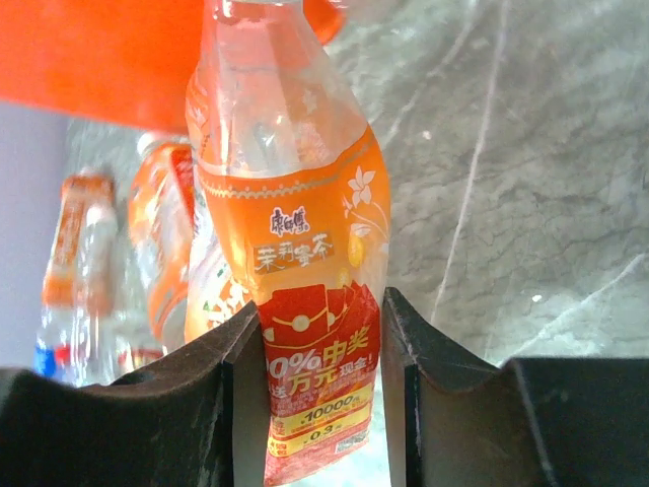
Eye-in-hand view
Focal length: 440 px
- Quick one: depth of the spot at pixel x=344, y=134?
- 11.8 cm or so.
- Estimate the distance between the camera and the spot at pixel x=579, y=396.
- The camera is 3.1 cm from the spot at pixel x=579, y=396.
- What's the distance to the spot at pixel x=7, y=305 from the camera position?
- Roughly 66.9 cm.
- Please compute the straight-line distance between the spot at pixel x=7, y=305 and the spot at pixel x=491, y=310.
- About 71.5 cm apart.
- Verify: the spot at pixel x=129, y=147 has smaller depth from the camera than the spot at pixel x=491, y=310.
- No
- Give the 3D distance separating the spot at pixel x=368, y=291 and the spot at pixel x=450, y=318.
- I get 12.2 cm.
